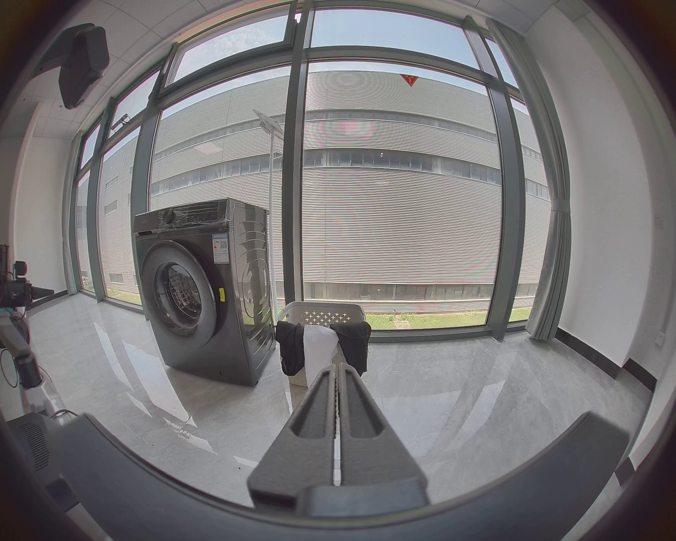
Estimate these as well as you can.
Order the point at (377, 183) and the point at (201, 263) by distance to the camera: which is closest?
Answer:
point at (201, 263)
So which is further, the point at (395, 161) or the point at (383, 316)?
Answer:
point at (383, 316)
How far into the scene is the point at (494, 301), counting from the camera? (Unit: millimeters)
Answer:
1110
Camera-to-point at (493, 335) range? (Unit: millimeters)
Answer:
1071
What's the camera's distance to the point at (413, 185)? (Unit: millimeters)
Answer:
1018
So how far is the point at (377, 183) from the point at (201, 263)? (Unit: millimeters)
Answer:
998
